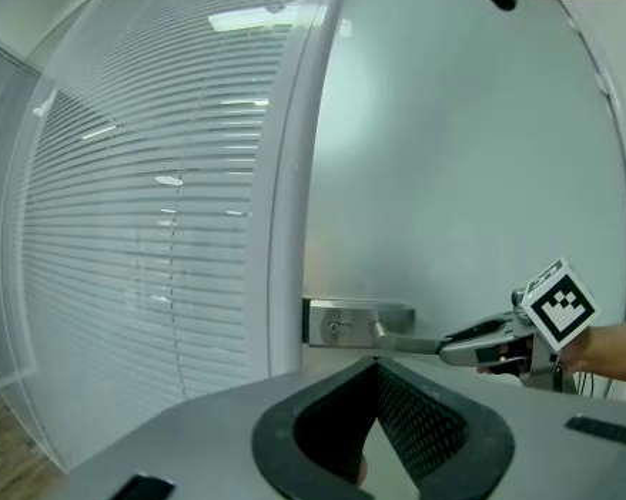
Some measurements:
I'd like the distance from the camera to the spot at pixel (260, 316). 304 millimetres.
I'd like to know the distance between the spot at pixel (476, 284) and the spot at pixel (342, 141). 341 millimetres.
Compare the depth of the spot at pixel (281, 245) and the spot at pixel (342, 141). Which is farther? The spot at pixel (342, 141).
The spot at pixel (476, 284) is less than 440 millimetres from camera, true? Yes.
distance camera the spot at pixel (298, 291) 294 millimetres.
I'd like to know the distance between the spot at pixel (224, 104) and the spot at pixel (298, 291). 308 millimetres.
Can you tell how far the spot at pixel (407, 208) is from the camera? 319 millimetres.
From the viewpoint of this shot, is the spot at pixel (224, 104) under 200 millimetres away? No.
